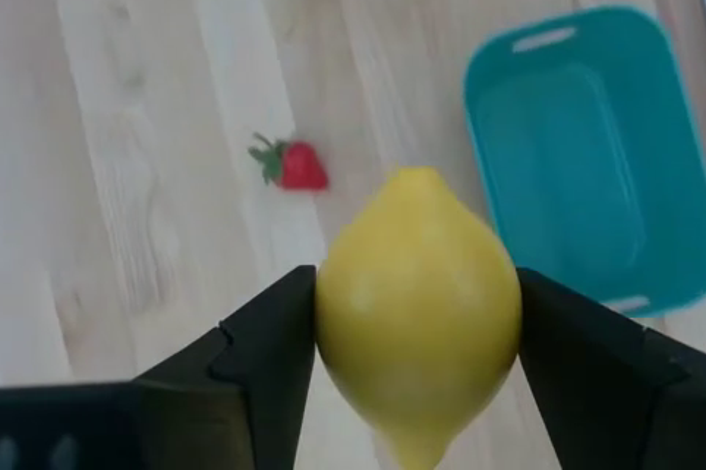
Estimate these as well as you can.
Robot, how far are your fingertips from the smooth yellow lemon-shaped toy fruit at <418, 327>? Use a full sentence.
The distance from the fingertips to the smooth yellow lemon-shaped toy fruit at <418, 327> is 0.029 metres.
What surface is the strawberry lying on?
A light wooden surface
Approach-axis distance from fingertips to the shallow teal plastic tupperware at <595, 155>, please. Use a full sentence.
The forward distance from the fingertips along the gripper's axis to the shallow teal plastic tupperware at <595, 155> is 0.184 metres.
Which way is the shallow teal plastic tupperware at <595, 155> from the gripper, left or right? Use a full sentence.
In this image, the shallow teal plastic tupperware at <595, 155> sits on the gripper's right.
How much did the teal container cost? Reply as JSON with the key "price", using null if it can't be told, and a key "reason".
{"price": null, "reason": "The photo can't show what the container cost."}
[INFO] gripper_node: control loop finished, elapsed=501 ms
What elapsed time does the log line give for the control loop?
The log line gives an elapsed time of 501 ms.
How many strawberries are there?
One strawberry
